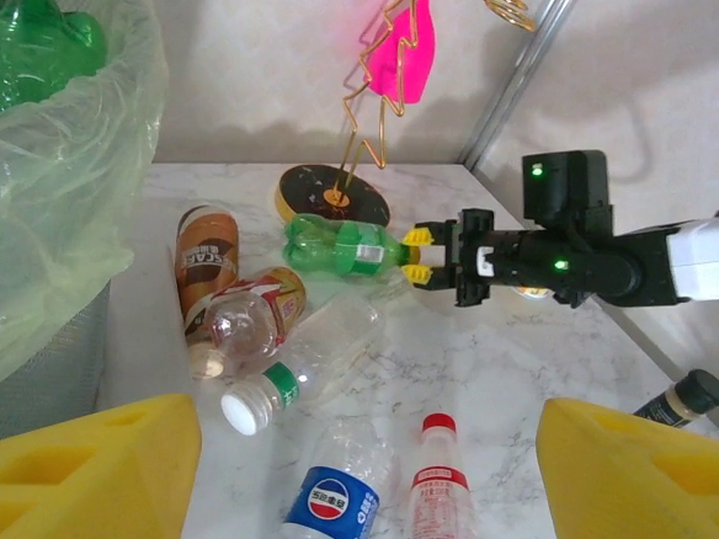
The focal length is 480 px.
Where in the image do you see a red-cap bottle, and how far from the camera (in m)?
(440,501), 0.348 m

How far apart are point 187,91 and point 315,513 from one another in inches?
19.26

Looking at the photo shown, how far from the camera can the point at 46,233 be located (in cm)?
13.3

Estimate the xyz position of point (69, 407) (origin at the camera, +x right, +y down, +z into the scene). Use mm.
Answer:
(-167, 80, 277)

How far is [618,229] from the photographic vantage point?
73.6 cm

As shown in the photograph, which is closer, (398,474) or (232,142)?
(398,474)

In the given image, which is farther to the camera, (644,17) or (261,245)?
(644,17)

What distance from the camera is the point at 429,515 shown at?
1.115 feet

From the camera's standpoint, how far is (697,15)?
24.27 inches

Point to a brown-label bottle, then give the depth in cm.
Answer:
(207,261), 43.0 cm

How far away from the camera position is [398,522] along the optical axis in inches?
14.82

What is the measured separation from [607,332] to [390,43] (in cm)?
48.5

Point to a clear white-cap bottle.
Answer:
(305,361)

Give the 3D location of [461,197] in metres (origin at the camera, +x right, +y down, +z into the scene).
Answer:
(0.169, -0.120, 0.803)

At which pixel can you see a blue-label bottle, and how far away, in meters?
(331,508), 0.310 meters

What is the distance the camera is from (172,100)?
57.4cm

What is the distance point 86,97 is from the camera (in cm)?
14.8

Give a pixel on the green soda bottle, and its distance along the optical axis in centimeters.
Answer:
(342, 247), 51.2 centimeters

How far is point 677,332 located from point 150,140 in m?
0.752

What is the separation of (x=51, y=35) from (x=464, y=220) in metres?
0.368

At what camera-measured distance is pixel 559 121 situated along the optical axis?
0.793 meters

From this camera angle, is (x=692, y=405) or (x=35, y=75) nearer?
(x=35, y=75)
